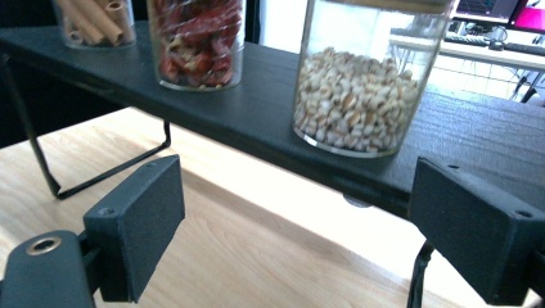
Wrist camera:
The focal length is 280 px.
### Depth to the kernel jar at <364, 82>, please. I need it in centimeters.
I'd estimate 12.7 cm.

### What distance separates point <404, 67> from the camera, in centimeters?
It's roughly 12.4 cm from the lens.

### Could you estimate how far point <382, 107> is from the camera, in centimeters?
Estimated at 13.0 cm.

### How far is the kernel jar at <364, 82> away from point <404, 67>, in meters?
About 0.018 m.

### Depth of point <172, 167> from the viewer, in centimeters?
About 8.9 cm from the camera.

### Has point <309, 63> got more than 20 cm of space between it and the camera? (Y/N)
N.

